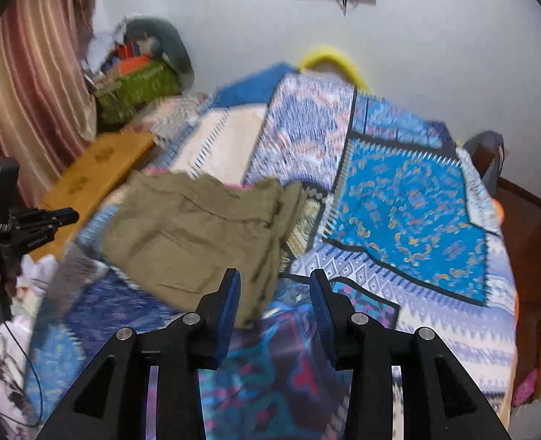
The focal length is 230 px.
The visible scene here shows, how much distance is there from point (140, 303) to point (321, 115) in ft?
1.46

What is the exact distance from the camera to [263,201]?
271mm

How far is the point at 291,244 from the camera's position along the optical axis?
23.9 centimetres

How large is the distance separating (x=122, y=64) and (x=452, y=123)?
1.96 meters

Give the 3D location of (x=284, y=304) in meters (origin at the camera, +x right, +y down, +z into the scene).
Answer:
(0.011, 0.069, 0.178)

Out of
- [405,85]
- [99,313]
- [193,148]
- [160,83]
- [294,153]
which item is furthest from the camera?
[160,83]

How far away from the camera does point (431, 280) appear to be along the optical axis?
0.671 ft

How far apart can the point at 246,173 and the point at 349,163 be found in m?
0.18

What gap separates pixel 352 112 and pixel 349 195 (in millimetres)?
230

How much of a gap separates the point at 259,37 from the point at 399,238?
1293 mm

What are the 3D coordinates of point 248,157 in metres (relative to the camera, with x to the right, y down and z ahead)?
(-0.040, -0.114, 0.404)

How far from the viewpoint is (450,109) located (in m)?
0.88

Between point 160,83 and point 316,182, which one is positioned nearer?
point 316,182

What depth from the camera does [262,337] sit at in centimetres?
16.2

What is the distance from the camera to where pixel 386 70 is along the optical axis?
89.7 centimetres

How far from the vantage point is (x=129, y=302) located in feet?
0.83

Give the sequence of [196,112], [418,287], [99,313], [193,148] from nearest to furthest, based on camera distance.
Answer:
[418,287], [99,313], [193,148], [196,112]

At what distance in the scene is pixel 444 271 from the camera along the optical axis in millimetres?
210

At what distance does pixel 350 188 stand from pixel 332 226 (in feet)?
0.32

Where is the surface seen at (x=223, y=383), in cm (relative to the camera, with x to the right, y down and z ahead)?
(-3.8, 13.0, 14.5)

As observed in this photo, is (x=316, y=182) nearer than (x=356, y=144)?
Yes

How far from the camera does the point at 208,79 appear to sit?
126.8 centimetres

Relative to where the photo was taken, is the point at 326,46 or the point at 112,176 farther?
the point at 326,46
